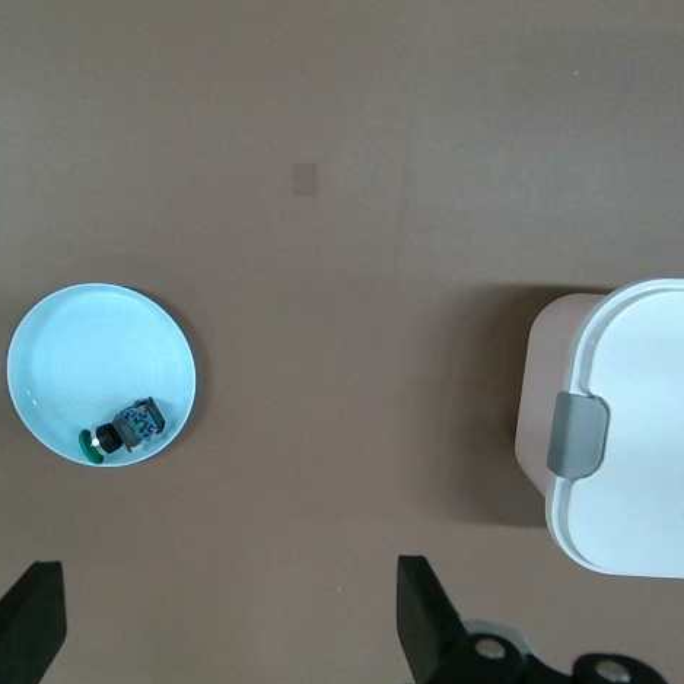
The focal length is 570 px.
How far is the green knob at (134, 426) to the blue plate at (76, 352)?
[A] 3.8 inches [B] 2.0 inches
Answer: A
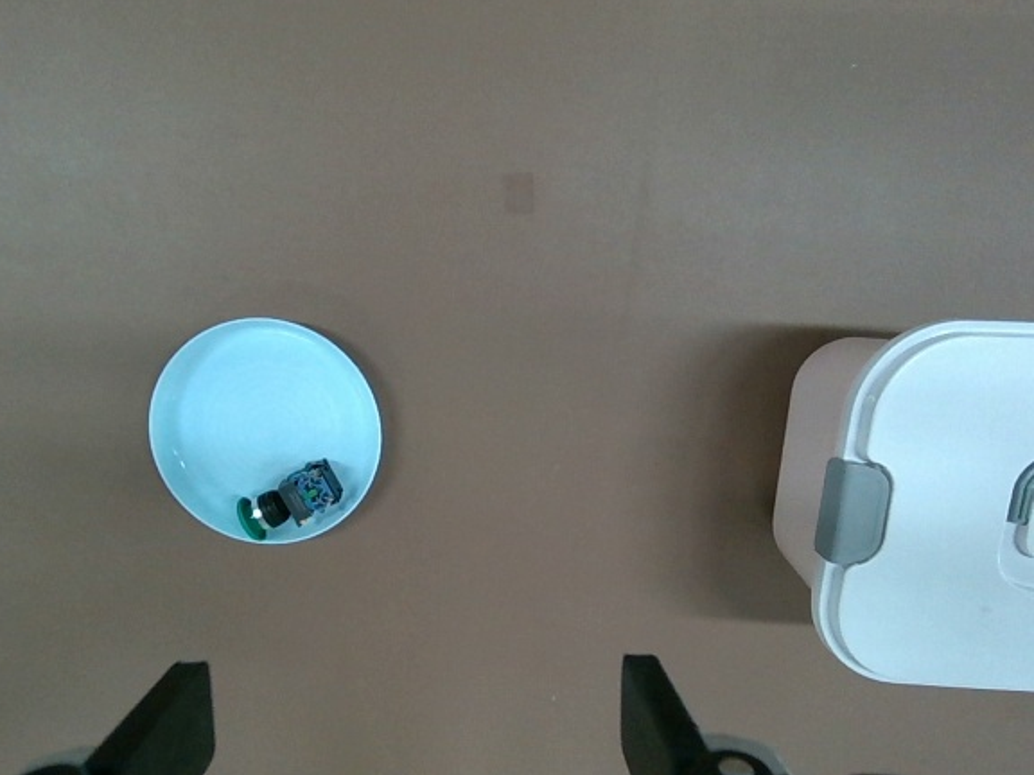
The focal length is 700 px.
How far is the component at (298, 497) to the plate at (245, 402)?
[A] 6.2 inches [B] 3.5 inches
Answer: B
